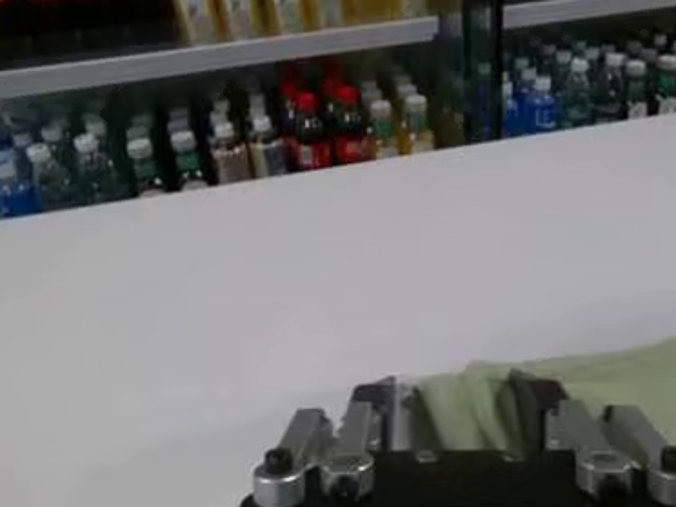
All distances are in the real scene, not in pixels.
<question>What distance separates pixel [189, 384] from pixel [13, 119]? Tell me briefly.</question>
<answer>approx 116.5 centimeters</answer>
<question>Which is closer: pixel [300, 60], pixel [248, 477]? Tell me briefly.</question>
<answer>Going with pixel [248, 477].</answer>
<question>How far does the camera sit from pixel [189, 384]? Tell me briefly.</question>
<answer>About 25.7 centimeters from the camera.</answer>
